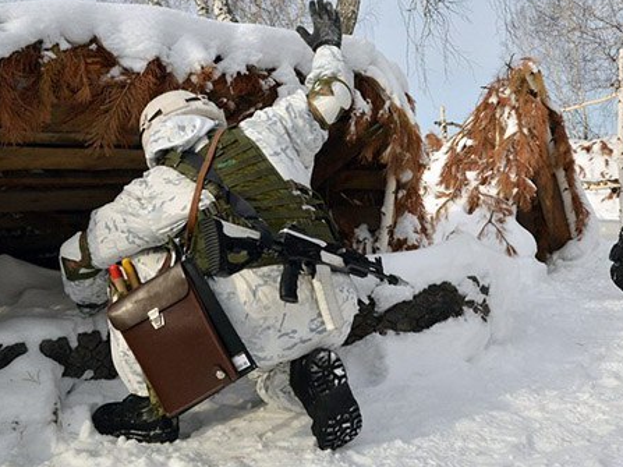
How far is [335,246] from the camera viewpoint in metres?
2.31

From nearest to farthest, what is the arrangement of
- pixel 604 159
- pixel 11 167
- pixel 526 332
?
pixel 11 167 → pixel 526 332 → pixel 604 159

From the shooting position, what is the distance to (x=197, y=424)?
2602mm

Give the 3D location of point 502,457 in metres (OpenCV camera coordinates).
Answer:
(0.65, 0.77, 2.06)

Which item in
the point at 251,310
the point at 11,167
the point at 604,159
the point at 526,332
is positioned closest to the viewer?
the point at 251,310

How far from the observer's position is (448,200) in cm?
590

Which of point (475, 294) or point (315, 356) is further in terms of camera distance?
point (475, 294)

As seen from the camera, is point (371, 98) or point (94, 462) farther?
point (371, 98)

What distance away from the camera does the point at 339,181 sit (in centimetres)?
387

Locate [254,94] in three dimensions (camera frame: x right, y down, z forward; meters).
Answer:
(-0.27, -0.67, 2.98)

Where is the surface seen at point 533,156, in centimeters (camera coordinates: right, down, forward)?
(202, -70, 541)

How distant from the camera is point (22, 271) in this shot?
3.63 metres

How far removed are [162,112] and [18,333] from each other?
1.18 meters

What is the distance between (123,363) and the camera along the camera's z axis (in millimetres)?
2400

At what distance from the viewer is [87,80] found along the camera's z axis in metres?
2.48

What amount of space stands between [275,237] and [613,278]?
2967 millimetres

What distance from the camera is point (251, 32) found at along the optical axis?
2.88 metres

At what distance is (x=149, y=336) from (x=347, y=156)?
70.0 inches

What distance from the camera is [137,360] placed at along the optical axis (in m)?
2.24

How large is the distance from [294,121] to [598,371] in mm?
1878

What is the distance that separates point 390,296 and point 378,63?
127cm

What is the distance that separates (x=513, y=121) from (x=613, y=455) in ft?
13.5

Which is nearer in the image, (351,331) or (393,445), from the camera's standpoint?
(393,445)
